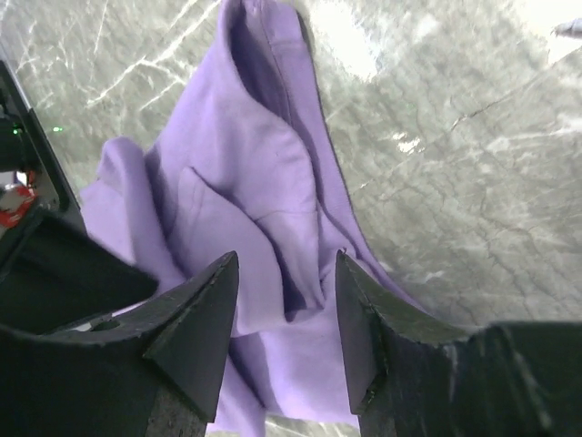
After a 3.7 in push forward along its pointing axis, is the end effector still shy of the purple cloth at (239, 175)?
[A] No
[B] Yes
A
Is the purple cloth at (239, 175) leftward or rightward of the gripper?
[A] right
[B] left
B
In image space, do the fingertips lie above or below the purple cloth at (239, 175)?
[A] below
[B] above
A
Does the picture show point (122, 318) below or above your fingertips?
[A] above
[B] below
B
